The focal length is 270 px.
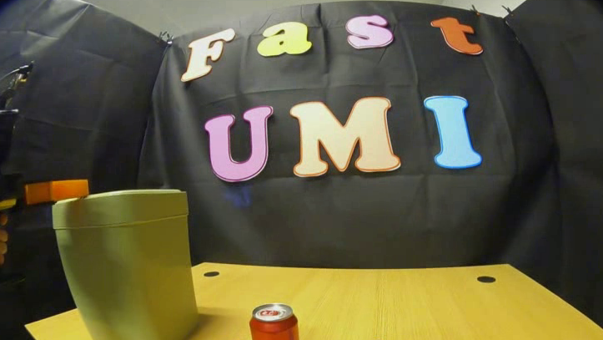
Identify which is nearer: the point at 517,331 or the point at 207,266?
the point at 517,331

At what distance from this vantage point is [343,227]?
832 millimetres

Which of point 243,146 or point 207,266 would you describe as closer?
point 207,266

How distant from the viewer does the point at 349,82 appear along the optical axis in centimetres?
94.5

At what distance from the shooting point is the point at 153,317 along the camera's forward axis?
0.284 metres

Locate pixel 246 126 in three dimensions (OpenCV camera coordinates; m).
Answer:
(-0.200, -0.193, 1.012)

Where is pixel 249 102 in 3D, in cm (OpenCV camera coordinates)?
(-19.3, -30.7, 103.2)

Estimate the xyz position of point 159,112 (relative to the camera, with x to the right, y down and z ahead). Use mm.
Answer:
(-647, -354, 1160)

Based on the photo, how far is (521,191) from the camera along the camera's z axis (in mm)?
708

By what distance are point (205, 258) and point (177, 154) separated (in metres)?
0.512

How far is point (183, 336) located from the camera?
0.328 metres

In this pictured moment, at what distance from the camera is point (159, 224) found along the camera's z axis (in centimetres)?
34.8

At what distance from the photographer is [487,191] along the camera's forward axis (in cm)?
73.3

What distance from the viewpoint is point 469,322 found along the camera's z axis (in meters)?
0.328

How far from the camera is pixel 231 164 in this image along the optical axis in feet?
3.275

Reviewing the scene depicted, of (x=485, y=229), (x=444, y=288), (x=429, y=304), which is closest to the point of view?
(x=429, y=304)

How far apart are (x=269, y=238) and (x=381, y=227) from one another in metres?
0.374

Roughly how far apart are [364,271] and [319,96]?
0.680m

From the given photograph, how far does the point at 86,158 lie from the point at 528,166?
1.590m

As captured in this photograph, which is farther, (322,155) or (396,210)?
(322,155)

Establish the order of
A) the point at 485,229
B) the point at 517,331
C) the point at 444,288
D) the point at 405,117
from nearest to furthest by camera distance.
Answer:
the point at 517,331, the point at 444,288, the point at 485,229, the point at 405,117

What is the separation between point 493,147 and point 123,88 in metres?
1.508

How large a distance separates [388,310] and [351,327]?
0.320ft
